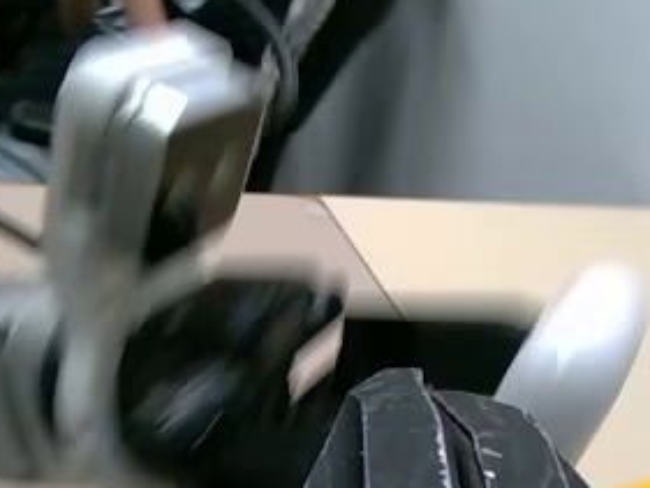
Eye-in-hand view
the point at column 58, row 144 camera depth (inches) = 8.4
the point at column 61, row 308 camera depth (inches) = 9.4
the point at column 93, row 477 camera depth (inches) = 10.2
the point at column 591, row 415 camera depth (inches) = 6.3
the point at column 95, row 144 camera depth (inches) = 8.1
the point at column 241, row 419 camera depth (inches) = 9.3
